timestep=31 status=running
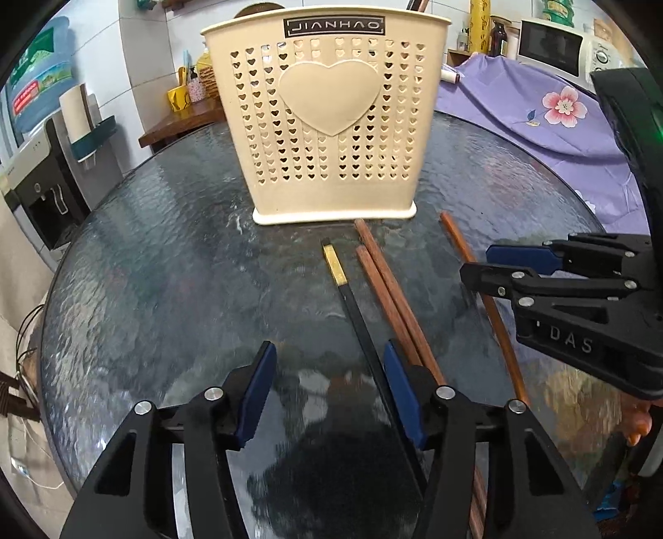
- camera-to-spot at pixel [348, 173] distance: 16.2 cm
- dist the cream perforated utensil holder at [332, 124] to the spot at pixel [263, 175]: 5.9 cm
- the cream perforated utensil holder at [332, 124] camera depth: 13.2 cm
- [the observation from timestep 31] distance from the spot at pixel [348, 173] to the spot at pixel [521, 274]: 12.4 cm
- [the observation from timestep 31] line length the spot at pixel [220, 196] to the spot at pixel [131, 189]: 20.9 cm
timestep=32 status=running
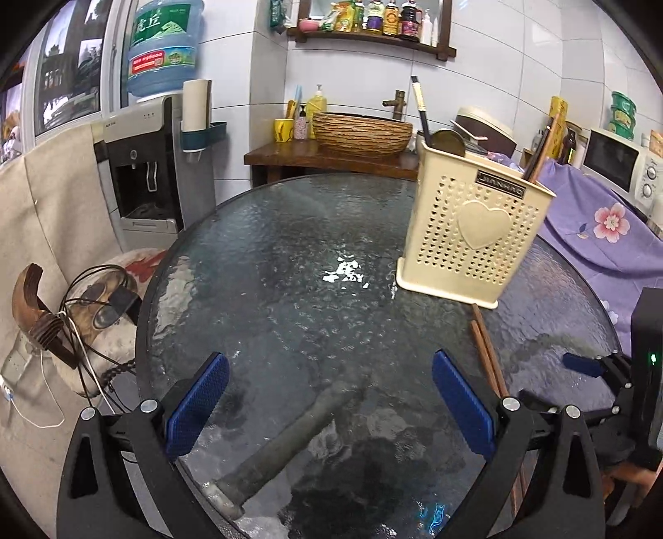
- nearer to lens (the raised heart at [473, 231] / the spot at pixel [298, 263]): The raised heart at [473, 231]
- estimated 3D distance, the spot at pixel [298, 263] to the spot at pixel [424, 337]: 16.6 cm
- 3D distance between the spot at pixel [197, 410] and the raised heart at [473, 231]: 24.8 cm
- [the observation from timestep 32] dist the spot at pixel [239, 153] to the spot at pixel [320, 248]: 73.4 cm
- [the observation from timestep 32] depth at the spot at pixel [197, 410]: 7.5 cm
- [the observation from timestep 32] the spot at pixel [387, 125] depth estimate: 70.2 cm
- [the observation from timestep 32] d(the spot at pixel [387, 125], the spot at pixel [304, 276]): 68.1 cm
